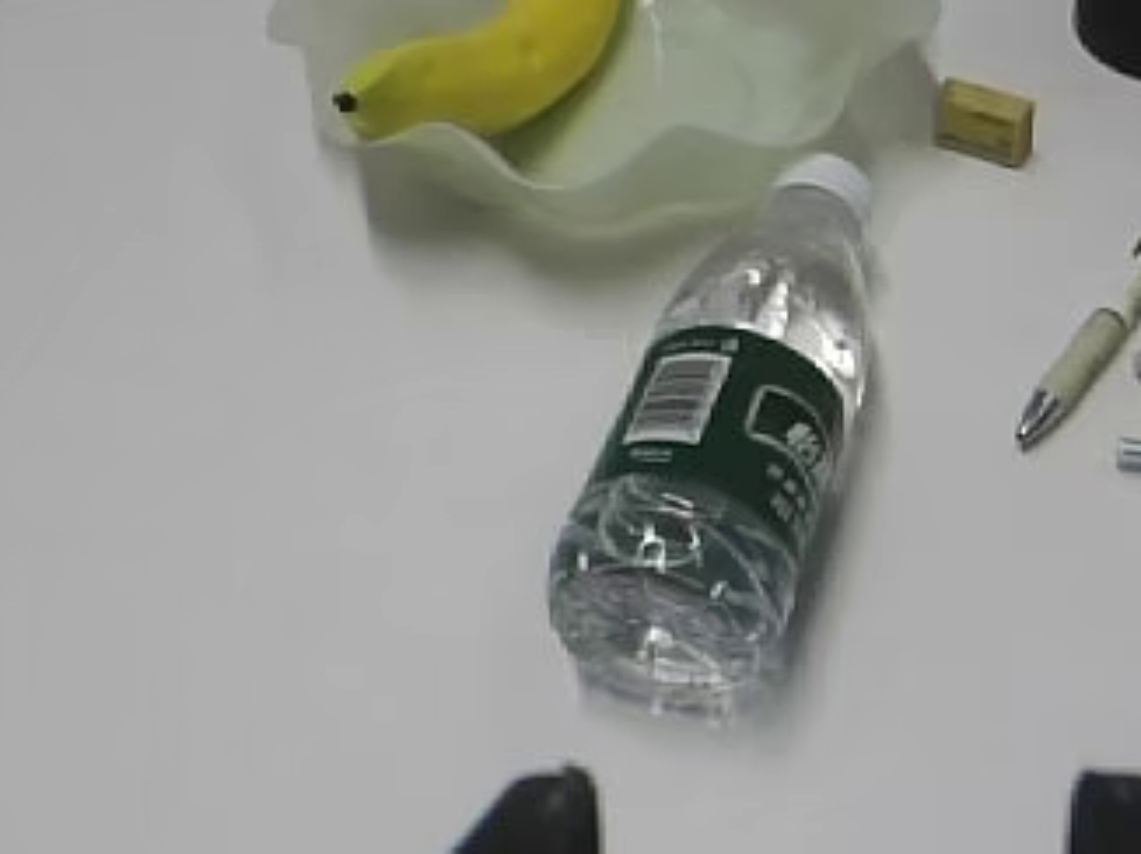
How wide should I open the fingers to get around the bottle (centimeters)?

Best guess: 5.9 centimeters.

